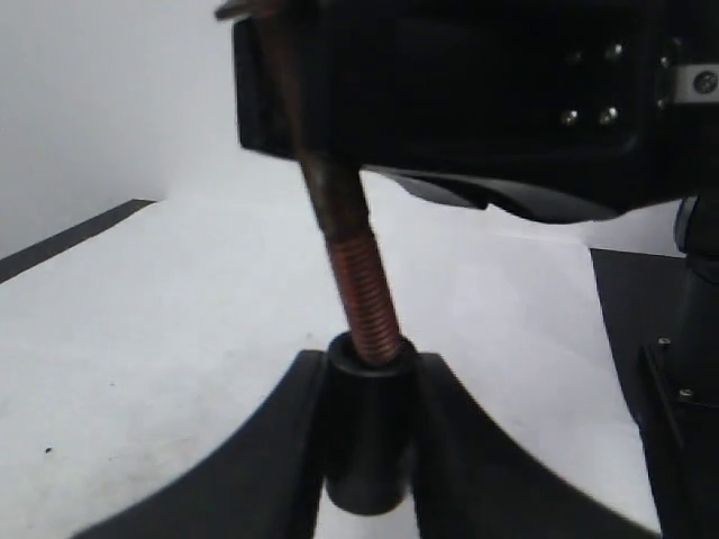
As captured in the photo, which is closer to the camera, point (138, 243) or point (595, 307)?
point (595, 307)

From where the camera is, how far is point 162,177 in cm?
82.2

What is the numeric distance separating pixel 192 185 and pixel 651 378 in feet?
2.09

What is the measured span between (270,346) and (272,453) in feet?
1.31

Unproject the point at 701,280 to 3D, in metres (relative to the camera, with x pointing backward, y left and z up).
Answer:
(-0.377, -0.229, -0.023)

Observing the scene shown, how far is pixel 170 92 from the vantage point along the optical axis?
2.491ft

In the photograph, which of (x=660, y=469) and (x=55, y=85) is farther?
(x=55, y=85)

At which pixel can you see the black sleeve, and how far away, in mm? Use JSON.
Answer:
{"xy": [367, 455], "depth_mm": 106}

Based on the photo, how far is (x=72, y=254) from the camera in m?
0.65

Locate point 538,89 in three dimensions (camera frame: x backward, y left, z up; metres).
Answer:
(-0.101, -0.032, 0.028)

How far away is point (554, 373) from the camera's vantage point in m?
0.43

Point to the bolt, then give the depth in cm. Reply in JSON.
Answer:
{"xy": [357, 286], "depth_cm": 10.2}

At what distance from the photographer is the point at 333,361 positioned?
10.6cm

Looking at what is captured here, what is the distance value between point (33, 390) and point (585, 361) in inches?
16.76

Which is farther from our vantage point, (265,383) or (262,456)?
(265,383)

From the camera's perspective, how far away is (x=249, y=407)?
1.302 ft

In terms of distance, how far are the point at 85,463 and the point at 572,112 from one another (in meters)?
0.36

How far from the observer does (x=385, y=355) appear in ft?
0.35

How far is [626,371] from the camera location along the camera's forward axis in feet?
1.43
